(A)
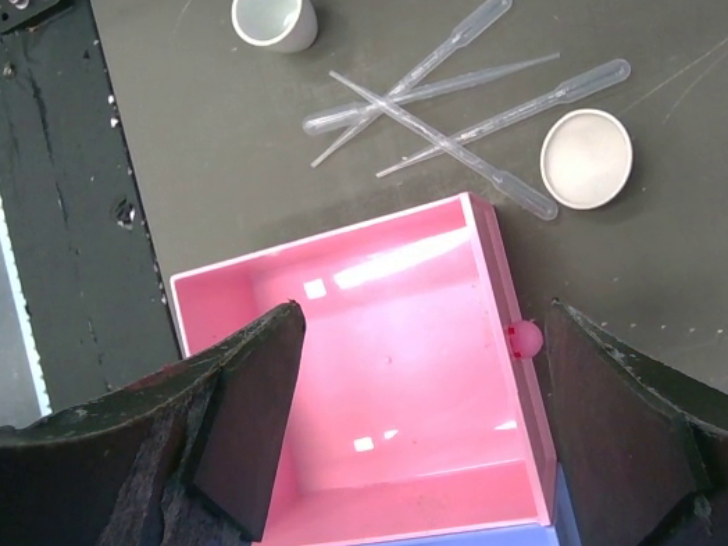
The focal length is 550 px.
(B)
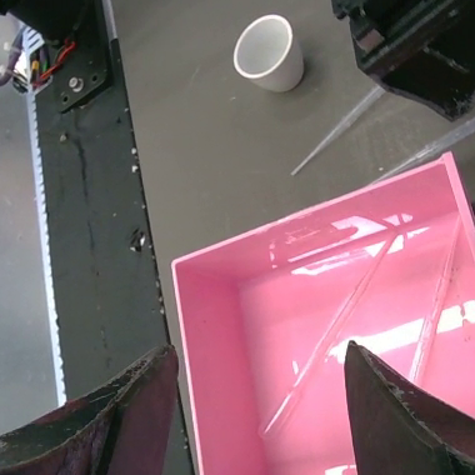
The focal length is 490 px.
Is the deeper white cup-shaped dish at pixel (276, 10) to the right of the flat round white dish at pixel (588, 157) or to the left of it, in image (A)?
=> left
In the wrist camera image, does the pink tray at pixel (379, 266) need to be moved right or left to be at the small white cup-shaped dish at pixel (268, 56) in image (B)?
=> left
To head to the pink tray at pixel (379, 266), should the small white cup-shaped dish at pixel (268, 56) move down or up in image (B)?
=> down
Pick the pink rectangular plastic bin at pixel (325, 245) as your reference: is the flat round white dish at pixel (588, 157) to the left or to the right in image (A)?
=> right
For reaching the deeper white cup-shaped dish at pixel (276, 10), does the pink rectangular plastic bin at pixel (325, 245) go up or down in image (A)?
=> up
